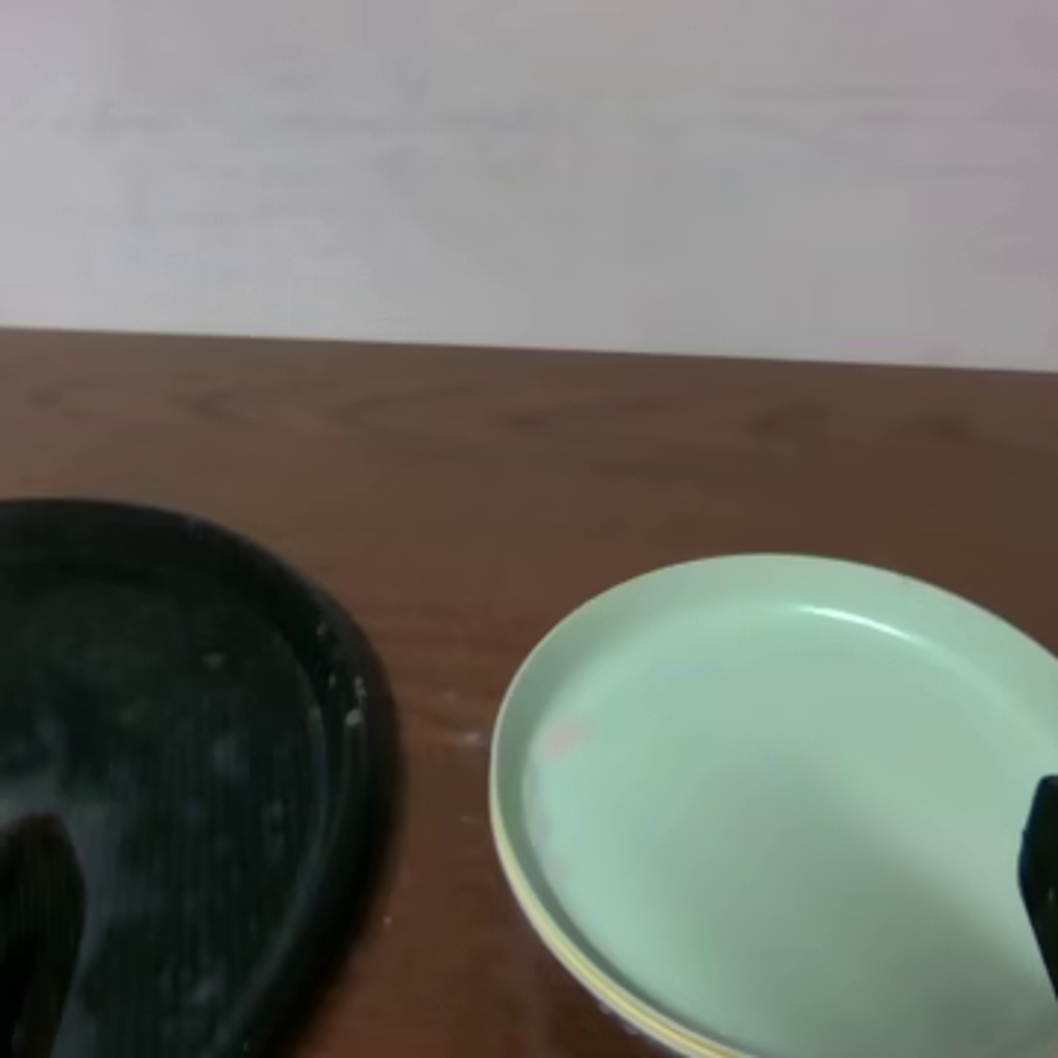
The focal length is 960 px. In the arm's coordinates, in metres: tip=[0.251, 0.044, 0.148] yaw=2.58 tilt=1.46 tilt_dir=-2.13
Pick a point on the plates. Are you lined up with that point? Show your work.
Plates: at (827, 794)
Spot straight below the gripper: below the picture
Offset right in the picture ≈ 0.088 m
Offset up in the picture ≈ 0.147 m
Picture right, in the arm's axes = (cos(yaw), sin(yaw)) = (cos(2.58), sin(2.58)) = (-0.846, 0.533)
Picture up, in the arm's axes = (-sin(yaw), cos(yaw)) = (-0.533, -0.846)
Move = offset right · picture right + offset up · picture up = 0.088 · (-0.846, 0.533) + 0.147 · (-0.533, -0.846) = (-0.153, -0.077) m
Goal = tip + move = (0.251, 0.044) + (-0.153, -0.077) = (0.098, -0.033) m
Length of the move = √((-0.153)² + (-0.077)²) = 0.171 m
Lined up (within 0.02 m)? 0.171 ≥ 0.02, so no
